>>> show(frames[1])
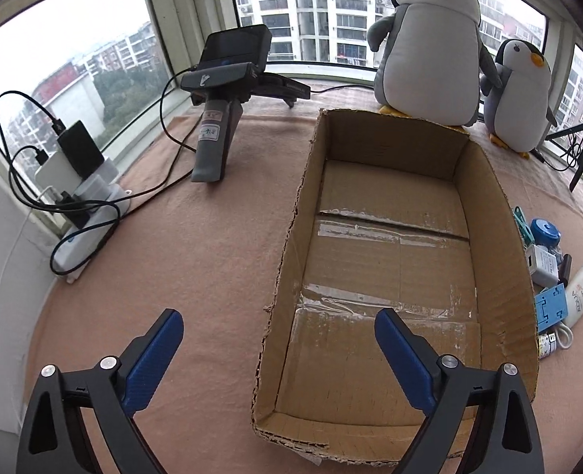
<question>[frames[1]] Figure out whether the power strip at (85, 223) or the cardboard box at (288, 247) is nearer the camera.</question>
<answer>The cardboard box</answer>
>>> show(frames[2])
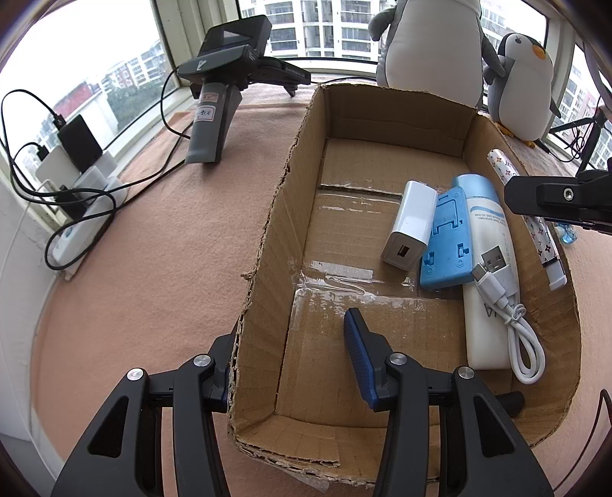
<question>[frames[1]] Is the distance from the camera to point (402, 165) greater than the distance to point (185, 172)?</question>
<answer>No</answer>
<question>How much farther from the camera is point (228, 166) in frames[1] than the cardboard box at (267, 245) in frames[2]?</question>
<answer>17.8 centimeters</answer>
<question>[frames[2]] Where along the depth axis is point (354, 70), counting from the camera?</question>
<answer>33.3 centimeters</answer>
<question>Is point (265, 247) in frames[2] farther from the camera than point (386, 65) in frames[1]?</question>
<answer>No</answer>
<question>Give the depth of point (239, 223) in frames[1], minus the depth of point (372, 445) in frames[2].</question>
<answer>14.5 centimeters</answer>
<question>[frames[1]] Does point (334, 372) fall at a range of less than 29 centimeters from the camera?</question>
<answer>Yes</answer>
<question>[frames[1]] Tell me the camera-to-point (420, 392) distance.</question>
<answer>6.2 centimeters</answer>
